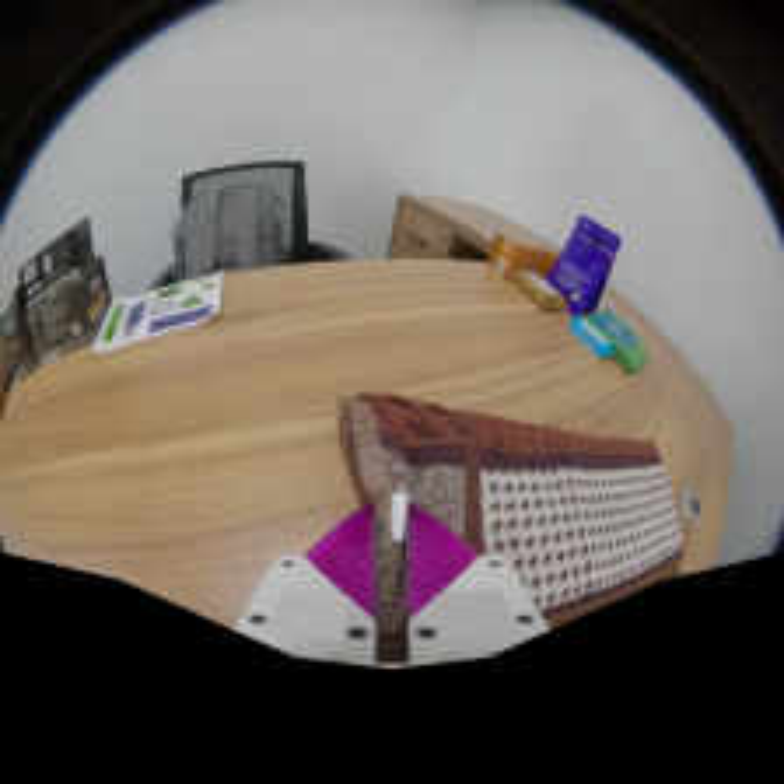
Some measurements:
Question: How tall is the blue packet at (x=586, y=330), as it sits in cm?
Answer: 2.2 cm.

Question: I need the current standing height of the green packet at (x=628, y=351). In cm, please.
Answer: 3.2 cm.

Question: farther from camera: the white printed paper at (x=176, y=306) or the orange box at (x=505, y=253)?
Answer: The orange box.

